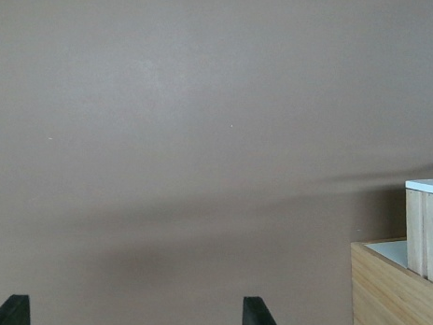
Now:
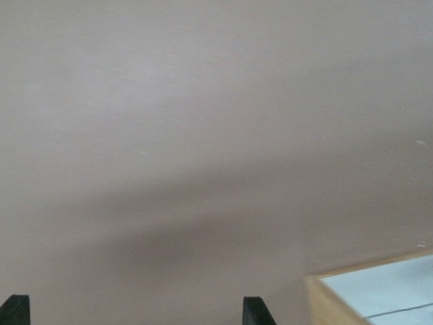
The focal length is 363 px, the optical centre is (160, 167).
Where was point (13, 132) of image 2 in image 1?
[127, 94]
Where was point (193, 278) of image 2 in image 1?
[257, 231]
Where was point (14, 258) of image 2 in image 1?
[114, 197]
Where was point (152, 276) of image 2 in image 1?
[224, 225]
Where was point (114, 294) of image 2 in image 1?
[191, 237]
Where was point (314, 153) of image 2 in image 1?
[368, 137]
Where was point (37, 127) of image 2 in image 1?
[147, 92]
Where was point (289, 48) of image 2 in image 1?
[357, 48]
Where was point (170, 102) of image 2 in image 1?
[256, 83]
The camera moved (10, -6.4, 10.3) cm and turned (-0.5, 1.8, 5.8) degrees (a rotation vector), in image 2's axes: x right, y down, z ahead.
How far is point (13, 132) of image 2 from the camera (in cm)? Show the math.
Match in image 1: (127, 94)
Lens distortion: small
With the camera's turn undone = (127, 94) rotated by (0.5, -1.8, -5.8) degrees = (108, 95)
Disparity in x = 108 - 13 = 95 px
Pixels from centre = 108 - 160 = -52 px
Depth = (focal length * move right - pixels from centre * move ahead) / disparity = (363 * 10 - (-52) * 10.3) / 95 = (3630 - (-535.6)) / 95 = 4165.6 / 95 = 43.8 cm
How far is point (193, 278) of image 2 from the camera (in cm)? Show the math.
Match in image 1: (257, 231)
Lens distortion: small
With the camera's turn undone = (257, 231) rotated by (0.5, -1.8, -5.8) degrees = (251, 218)
Disparity in y = 218 - 278 = -60 px
Pixels from centre = 218 - 167 = 51 px
Depth = (focal length * move down - pixels from centre * move ahead) / disparity = (363 * (-6.4) - 51 * 10.3) / (-60) = (-2323.2 - 525.3) / (-60) = -2848.5 / (-60) = 47.5 cm
